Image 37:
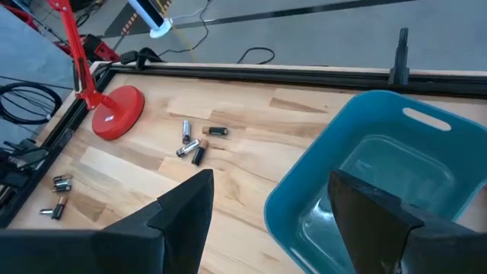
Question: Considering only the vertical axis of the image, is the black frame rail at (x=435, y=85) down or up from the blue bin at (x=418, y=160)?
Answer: up

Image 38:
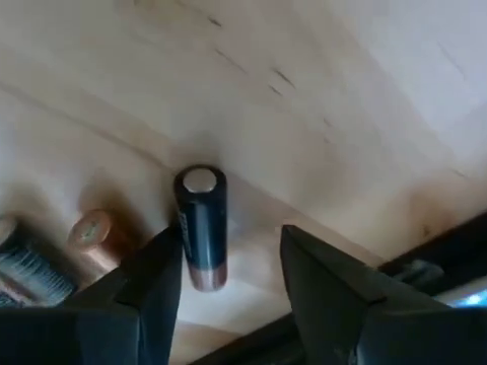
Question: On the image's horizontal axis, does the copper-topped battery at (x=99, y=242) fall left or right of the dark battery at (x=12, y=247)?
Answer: right

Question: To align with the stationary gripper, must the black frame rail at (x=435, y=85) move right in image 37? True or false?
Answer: False.

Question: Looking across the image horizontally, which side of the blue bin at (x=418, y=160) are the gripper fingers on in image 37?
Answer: left

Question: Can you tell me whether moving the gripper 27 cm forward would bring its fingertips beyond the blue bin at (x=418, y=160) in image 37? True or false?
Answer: True.

